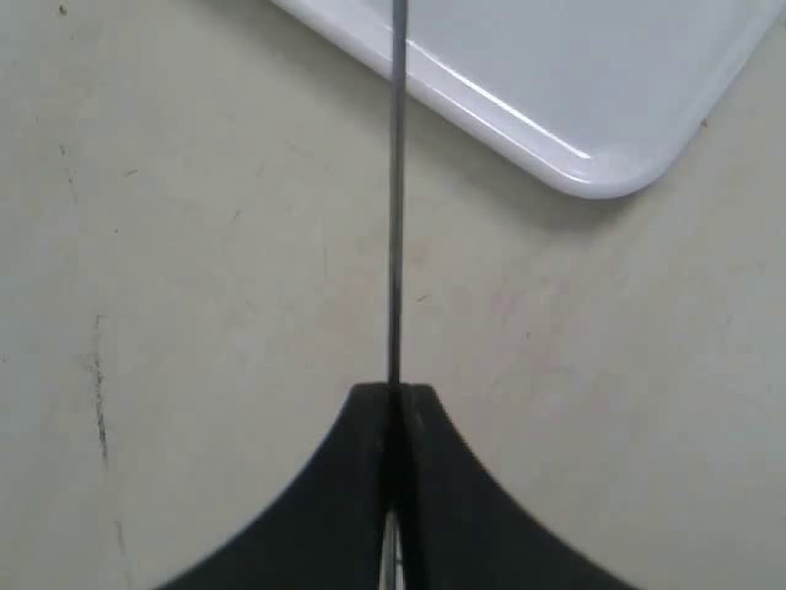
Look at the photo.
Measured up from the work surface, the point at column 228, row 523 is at 0.0 centimeters.
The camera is 24.0 centimeters above the work surface.
